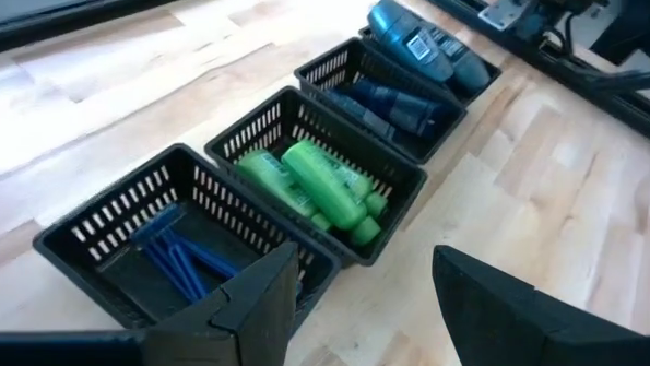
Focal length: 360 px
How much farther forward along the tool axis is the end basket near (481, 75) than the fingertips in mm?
~344 millimeters

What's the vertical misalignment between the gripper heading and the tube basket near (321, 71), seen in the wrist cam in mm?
53 millimeters up

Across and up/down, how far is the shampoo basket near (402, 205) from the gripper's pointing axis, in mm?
47 millimeters right; 54 millimeters down

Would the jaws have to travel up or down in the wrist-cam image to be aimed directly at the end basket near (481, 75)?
up

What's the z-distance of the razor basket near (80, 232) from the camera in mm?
~234 millimeters

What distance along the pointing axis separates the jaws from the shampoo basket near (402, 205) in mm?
~183 millimeters

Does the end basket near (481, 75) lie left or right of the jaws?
right

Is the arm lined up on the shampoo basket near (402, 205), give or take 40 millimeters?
no

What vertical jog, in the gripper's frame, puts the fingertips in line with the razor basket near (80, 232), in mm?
46 millimeters down

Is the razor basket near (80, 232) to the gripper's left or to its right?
left

